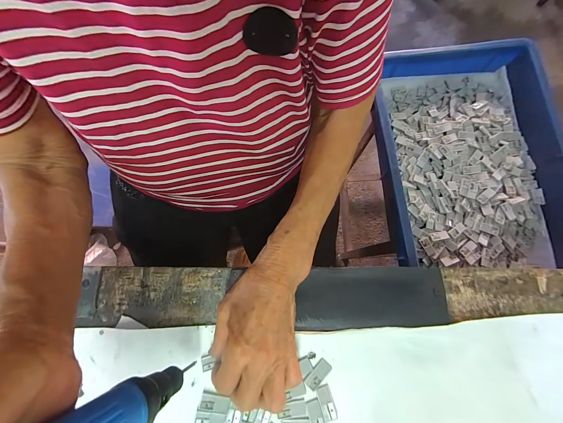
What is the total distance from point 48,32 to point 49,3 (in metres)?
0.016

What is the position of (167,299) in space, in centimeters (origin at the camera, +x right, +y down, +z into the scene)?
(-12.0, 9.2, 25.4)

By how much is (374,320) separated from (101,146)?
293 mm

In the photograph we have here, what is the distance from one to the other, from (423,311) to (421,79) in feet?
1.637

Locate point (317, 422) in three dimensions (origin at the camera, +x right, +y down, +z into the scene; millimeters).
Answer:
(33, 197, 226)

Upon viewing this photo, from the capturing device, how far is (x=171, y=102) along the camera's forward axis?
192 mm

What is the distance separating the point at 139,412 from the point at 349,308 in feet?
0.579

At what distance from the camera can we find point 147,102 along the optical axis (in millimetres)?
189

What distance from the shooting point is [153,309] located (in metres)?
0.252

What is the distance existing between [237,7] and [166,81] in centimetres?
7.0

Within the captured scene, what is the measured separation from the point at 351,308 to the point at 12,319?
0.780 ft

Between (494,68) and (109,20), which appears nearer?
(109,20)

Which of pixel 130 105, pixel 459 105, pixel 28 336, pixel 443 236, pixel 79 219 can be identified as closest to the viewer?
pixel 28 336

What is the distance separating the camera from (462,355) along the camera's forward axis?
0.229 m

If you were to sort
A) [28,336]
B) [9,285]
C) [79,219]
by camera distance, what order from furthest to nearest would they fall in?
[79,219] > [9,285] > [28,336]

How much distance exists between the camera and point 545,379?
0.265m

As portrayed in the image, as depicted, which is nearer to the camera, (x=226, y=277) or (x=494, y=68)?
(x=226, y=277)

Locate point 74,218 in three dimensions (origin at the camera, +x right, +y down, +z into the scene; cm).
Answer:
(-18.5, 0.6, 21.7)

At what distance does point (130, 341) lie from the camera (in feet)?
0.781

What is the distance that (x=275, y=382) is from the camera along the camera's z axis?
0.191m

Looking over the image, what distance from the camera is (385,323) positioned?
0.232m

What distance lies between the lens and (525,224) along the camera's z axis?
41.3 cm

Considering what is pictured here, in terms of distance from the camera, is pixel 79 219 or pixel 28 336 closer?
pixel 28 336
